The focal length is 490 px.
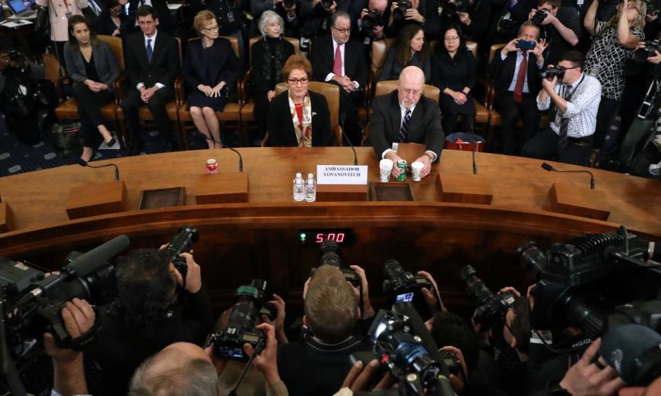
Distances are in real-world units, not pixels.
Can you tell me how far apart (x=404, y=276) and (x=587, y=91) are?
2.35m

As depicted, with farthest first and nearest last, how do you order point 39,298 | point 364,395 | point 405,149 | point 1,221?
point 405,149
point 1,221
point 39,298
point 364,395

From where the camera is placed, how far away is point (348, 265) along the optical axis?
2.66m

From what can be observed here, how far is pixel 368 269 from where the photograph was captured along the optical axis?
267 centimetres

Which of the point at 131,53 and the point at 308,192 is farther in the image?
the point at 131,53

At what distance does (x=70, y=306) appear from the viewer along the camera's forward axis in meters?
1.44

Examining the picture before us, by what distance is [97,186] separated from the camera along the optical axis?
2520mm

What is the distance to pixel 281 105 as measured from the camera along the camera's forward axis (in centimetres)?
347

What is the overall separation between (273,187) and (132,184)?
0.77 metres

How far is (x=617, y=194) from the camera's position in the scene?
2.69m

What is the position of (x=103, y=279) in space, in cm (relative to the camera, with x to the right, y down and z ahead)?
(-75, 27, 162)

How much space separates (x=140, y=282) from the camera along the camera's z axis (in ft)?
5.51

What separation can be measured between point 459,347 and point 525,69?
10.6 feet

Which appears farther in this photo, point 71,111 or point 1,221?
point 71,111

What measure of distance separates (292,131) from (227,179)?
3.36 ft

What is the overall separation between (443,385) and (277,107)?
8.61ft

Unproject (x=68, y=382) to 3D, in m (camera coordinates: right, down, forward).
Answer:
(-0.80, 0.57, 1.51)

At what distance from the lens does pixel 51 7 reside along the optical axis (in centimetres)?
476

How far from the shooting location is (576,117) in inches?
142

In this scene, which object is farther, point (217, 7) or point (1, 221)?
point (217, 7)

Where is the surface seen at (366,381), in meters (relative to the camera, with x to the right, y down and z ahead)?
(0.10, 0.53, 1.42)

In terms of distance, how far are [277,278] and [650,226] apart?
6.27ft

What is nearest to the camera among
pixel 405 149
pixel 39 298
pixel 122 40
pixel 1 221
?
pixel 39 298
